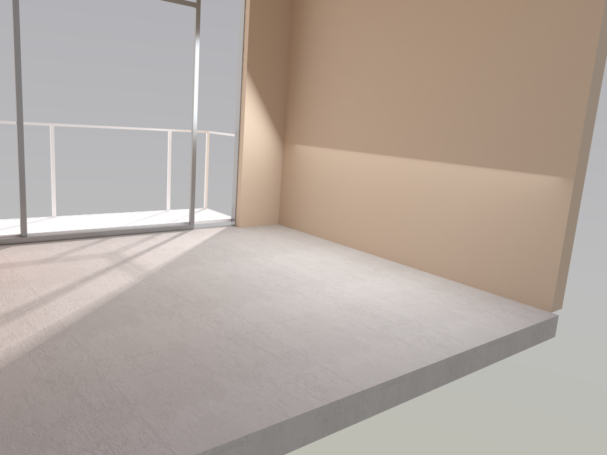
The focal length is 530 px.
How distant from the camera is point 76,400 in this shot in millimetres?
2362

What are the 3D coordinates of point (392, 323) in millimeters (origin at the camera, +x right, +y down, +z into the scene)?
(605, 649, 3563)

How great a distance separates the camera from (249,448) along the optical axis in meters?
2.22

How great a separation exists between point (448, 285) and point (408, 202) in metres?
0.91

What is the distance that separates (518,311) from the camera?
13.1 feet

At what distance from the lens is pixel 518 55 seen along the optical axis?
406 cm

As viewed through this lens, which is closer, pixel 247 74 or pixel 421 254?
pixel 421 254

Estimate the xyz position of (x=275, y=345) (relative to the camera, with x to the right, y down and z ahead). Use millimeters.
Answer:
(-165, 691, 3085)

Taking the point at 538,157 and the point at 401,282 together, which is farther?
the point at 401,282

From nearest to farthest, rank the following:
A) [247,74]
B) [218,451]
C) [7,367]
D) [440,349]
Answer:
[218,451]
[7,367]
[440,349]
[247,74]

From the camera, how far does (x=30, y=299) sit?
352 centimetres

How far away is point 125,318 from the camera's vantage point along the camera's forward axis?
10.9 feet

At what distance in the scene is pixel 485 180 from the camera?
436 cm

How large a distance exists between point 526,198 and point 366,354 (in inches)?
77.9

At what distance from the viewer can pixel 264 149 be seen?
20.6 feet

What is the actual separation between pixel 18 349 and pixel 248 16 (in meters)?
4.32

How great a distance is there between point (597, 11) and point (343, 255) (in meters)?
2.93

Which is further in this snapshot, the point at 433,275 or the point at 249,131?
the point at 249,131

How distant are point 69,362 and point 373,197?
341 cm

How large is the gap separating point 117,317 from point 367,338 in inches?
62.2

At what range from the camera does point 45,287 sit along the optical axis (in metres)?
3.77

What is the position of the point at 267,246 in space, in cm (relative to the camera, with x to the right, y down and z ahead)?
(-38, 19, 545)

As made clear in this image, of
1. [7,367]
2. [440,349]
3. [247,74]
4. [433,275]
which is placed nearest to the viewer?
[7,367]
